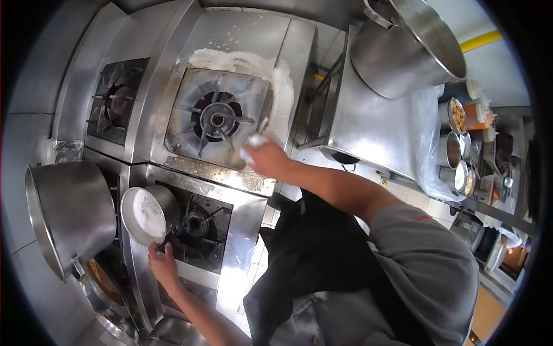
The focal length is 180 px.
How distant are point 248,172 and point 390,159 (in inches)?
17.00

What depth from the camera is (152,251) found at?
400 millimetres

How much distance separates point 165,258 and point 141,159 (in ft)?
1.13

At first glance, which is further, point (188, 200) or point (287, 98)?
point (188, 200)

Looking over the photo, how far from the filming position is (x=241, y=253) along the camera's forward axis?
57.8cm

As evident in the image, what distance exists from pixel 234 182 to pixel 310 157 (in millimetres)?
789

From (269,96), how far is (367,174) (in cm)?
107.5

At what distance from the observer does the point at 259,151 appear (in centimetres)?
45.2

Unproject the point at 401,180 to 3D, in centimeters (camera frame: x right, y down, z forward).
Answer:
(81.6, 1.9, 88.0)

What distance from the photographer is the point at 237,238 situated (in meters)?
0.57

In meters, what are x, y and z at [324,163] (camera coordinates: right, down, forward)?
(0.378, -0.102, 1.194)

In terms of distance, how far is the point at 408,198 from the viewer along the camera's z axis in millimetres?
1126

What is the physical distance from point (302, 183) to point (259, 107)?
274 mm

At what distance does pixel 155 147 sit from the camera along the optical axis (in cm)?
52.5

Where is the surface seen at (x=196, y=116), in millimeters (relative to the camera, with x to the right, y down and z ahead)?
(-259, -214, 562)

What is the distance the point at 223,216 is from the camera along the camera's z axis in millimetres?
563

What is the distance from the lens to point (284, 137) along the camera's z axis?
51.7 centimetres

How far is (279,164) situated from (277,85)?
10.24 inches

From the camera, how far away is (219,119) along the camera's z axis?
602mm
